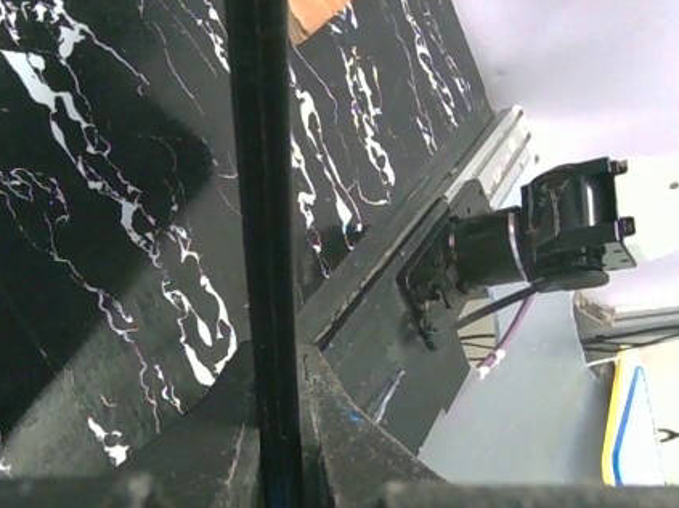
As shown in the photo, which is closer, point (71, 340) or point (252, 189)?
point (252, 189)

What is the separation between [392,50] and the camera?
594 mm

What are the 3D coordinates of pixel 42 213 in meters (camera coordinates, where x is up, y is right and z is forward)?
(0.017, -0.127, 0.288)

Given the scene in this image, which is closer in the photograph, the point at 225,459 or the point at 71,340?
the point at 225,459

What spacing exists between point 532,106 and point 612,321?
0.29 m

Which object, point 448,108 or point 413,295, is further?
point 448,108

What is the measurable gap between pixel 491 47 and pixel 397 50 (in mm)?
235

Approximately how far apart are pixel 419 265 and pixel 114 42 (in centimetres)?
29.5

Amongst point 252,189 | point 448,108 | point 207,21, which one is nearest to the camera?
point 252,189

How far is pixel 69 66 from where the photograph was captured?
0.31 metres

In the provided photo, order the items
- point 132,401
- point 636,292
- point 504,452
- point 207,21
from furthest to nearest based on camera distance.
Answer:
point 636,292, point 504,452, point 207,21, point 132,401

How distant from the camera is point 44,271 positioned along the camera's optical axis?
0.28 meters

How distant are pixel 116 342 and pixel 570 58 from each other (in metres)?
0.63

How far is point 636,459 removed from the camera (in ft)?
2.86

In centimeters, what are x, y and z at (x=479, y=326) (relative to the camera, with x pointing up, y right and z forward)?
(-6.4, 12.2, 61.9)

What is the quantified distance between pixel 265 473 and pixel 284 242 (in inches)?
1.31

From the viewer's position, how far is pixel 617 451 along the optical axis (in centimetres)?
77.9

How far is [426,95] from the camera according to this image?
636 mm

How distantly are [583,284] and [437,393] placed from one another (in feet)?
0.45

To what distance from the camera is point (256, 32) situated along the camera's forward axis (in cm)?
6.5

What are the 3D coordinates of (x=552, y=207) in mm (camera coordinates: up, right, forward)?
(34, 156, 523)

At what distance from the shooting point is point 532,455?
2.210 ft

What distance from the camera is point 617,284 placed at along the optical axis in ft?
2.87
